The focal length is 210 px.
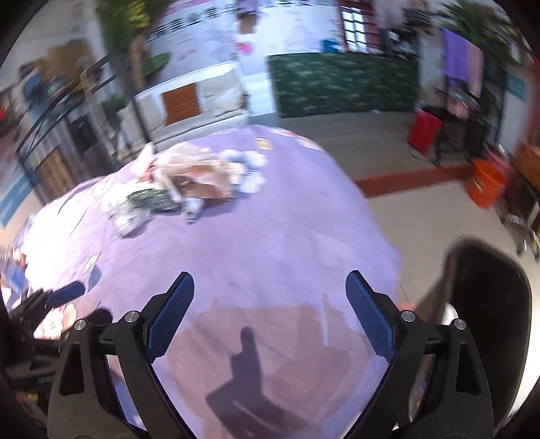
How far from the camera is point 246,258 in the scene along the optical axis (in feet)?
0.724

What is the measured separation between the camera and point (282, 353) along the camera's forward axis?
0.140 metres

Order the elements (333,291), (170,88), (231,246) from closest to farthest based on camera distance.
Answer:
1. (333,291)
2. (231,246)
3. (170,88)

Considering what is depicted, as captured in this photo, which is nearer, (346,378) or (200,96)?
(346,378)

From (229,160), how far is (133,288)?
28.5 cm

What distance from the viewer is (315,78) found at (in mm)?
1827

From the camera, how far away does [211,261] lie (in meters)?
0.229

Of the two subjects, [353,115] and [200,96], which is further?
[353,115]

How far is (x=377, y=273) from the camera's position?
0.176 metres

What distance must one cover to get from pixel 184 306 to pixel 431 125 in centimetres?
173.6

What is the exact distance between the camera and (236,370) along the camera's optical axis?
0.435ft

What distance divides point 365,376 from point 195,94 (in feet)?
6.724

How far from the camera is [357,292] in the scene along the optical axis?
0.310ft

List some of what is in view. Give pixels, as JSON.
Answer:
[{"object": "bin", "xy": [486, 304]}]

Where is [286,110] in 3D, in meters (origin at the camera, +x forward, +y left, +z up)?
(2.079, -0.165, 1.194)

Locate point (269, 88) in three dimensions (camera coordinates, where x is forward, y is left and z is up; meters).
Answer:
(2.258, 0.024, 1.649)

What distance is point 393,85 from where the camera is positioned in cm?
181.3

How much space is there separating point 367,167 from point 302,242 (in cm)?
119.1
